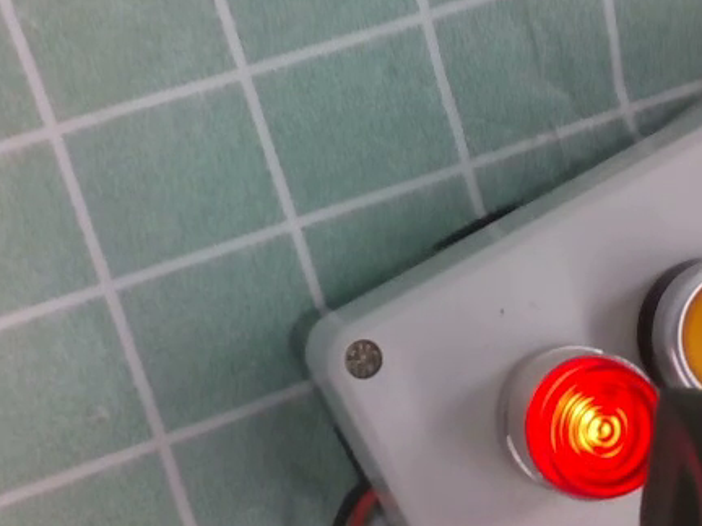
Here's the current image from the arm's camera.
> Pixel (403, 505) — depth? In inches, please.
The camera is 7.2 inches from pixel (403, 505).
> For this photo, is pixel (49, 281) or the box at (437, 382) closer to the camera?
The box at (437, 382) is the nearer one.
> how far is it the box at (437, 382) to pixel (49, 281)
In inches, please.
That's roughly 4.1 inches.
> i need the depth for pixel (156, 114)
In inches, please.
The depth is 9.5 inches.
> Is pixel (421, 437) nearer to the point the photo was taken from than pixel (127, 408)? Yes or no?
Yes
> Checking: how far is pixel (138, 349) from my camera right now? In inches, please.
Somewhere near 9.4 inches.
